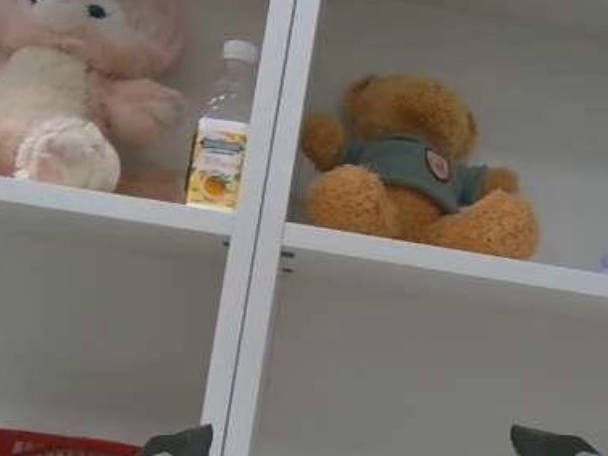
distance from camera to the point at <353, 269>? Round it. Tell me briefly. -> 56cm from the camera.
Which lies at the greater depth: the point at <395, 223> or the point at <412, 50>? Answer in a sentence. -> The point at <412, 50>, it's more distant.
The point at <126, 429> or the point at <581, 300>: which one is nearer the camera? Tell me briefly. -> Should be the point at <581, 300>.
